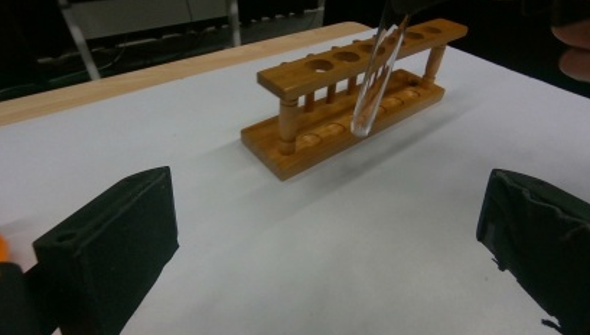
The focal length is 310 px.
**Could you estimate how far the wooden rack near (307, 150) is from the camera in centimeters? Roughly is fine.**
28

**What's the depth of the tube near (377, 74) in this frame in centimeters? Roughly is fine.**
17

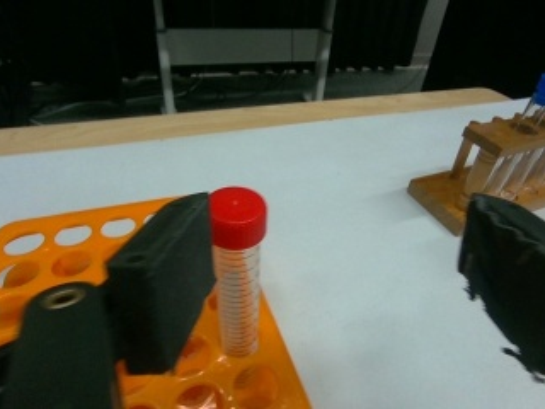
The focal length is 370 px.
**Could you estimate how far the orange rack near (45, 256) is from the camera in centimeters? Roughly is fine.**
20

**What's the depth of the spot at pixel (96, 21) in this frame in centimeters? Roughly is fine.**
142

